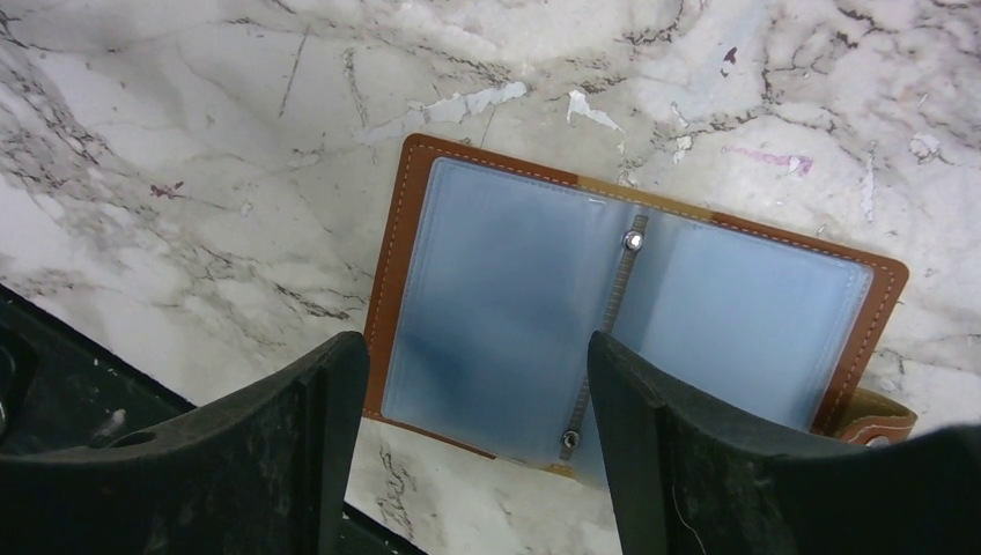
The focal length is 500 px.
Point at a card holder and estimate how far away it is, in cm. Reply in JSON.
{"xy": [751, 305], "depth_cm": 15.6}
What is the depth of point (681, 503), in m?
0.08
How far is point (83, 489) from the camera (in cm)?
4.8
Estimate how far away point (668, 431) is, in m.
0.08
